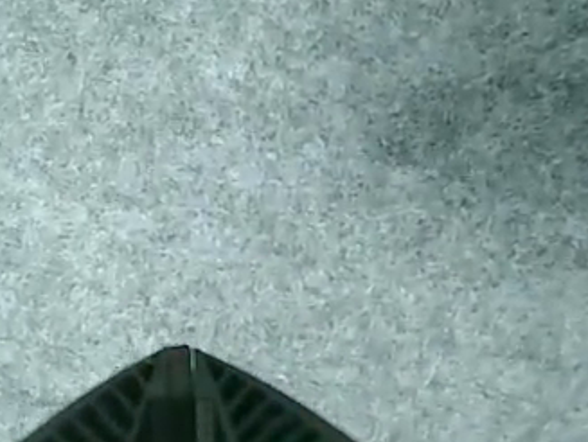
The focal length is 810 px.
In this image, the depth of point (392, 194) is roughly 20 cm.
In this image, the depth of point (511, 26) is roughly 19 cm.
In this image, the depth of point (414, 58) is roughly 19 cm.
In this image, the depth of point (466, 38) is roughly 19 cm.
